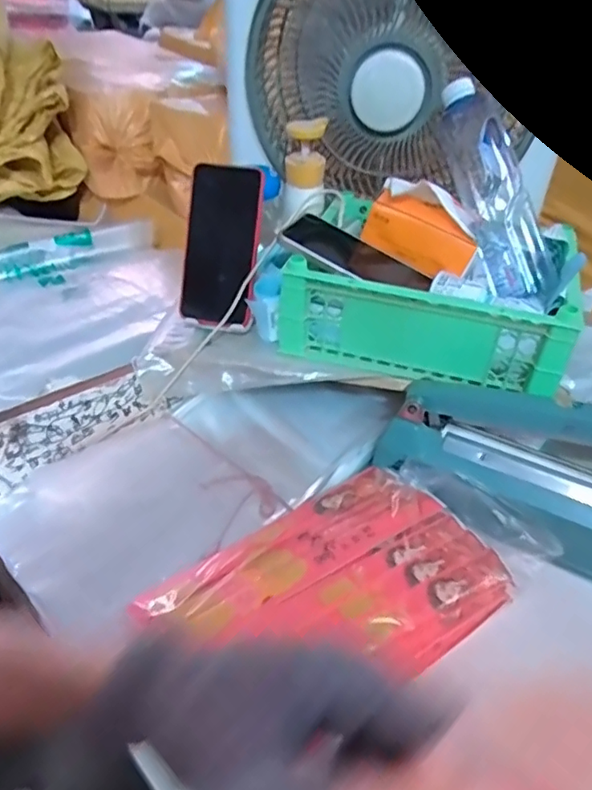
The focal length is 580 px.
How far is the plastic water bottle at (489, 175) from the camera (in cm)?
59.8
